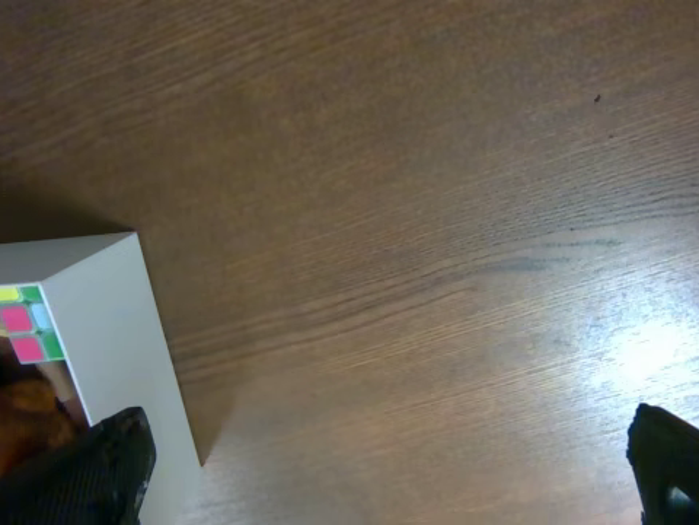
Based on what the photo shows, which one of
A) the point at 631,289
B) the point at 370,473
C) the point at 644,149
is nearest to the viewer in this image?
the point at 644,149

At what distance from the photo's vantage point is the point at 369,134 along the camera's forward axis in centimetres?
28.3

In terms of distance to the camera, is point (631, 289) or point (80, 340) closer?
point (80, 340)

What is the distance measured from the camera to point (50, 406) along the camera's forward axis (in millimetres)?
334

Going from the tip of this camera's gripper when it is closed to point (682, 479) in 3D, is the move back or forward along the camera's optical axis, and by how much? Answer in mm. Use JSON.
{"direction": "back", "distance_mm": 23}

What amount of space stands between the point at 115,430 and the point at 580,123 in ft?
0.920

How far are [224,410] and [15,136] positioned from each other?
0.734 feet

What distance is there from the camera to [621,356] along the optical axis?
0.316 m

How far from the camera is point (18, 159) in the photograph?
1.001ft

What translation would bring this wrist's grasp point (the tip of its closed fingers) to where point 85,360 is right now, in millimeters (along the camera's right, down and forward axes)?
(-143, 17, 159)

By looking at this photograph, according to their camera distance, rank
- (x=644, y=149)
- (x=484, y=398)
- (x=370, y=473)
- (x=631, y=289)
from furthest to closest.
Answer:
(x=370, y=473) → (x=484, y=398) → (x=631, y=289) → (x=644, y=149)

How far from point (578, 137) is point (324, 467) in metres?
0.293

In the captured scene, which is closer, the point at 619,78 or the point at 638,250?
the point at 619,78

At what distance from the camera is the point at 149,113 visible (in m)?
0.290

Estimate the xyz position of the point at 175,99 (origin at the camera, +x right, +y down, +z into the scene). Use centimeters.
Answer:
(-10.3, -9.6, 28.6)

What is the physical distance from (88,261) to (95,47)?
0.125 meters

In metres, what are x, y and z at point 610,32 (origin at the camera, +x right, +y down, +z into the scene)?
(0.148, -0.130, 0.255)

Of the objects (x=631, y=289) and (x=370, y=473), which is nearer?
(x=631, y=289)

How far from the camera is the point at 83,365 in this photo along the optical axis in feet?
0.828

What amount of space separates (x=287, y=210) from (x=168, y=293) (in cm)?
10.2

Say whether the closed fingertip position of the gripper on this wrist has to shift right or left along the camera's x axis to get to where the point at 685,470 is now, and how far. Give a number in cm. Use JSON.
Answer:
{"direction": "right", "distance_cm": 4.7}

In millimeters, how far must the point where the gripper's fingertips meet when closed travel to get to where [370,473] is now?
295

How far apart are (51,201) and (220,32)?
0.503 feet

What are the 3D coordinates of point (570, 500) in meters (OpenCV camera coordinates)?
(0.173, 0.186, 0.357)

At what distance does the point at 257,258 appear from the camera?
0.313 m

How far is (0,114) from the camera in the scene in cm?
29.7

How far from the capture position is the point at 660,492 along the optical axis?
0.256ft
